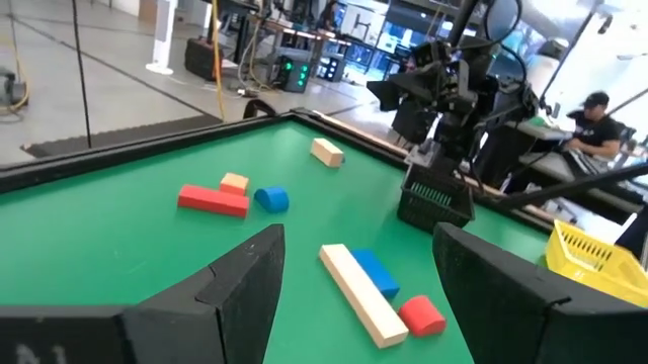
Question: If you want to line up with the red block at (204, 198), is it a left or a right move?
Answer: Left!

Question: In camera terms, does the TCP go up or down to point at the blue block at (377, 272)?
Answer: Down, in its own frame.

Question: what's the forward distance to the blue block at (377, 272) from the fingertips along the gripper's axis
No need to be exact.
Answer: Still 8 inches.

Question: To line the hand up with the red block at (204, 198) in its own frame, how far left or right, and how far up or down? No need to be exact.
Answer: Go 6 inches left and 3 inches down.

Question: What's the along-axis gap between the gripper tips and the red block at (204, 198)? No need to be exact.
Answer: Looks like 9 inches.

